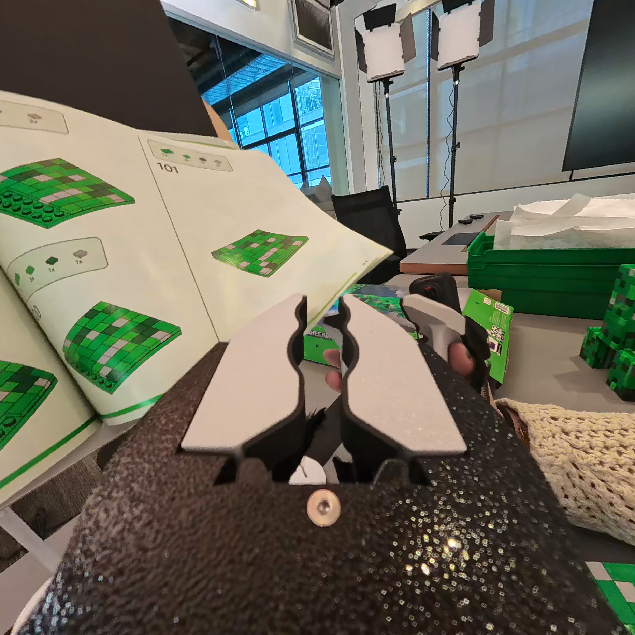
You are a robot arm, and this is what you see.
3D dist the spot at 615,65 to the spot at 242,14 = 2.9 m.
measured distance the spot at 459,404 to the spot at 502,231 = 0.6 m.
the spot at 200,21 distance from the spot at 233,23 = 0.3 m.
